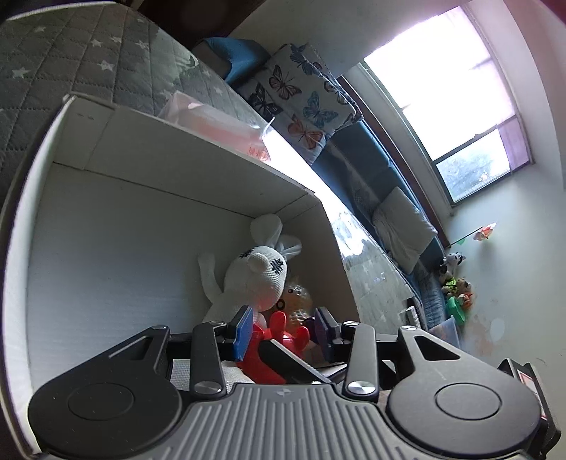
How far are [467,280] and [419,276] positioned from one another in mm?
496

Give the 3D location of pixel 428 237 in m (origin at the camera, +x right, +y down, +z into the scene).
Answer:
(1.147, -0.090, 1.883)

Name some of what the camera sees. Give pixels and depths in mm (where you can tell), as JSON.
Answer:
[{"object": "white knitted rabbit", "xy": [258, 276], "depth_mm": 202}, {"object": "white box", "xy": [159, 159], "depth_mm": 184}, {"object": "red toy", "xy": [279, 333]}]

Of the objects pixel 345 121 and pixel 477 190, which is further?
pixel 477 190

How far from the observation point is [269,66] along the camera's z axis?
4.054ft

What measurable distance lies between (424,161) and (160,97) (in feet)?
8.70

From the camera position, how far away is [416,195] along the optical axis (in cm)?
218.5

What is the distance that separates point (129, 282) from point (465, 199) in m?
3.28

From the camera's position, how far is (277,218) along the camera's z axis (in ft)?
0.90

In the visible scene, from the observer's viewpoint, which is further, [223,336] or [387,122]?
[387,122]

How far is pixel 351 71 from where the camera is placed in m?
1.88

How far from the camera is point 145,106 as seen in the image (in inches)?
9.83

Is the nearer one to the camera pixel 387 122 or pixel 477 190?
pixel 387 122

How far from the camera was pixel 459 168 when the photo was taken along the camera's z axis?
234.7 centimetres

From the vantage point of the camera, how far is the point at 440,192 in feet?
8.08

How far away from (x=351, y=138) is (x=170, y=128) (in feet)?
5.69

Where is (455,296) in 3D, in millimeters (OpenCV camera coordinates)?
(1502, 420, 1945)

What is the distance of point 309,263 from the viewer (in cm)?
30.5
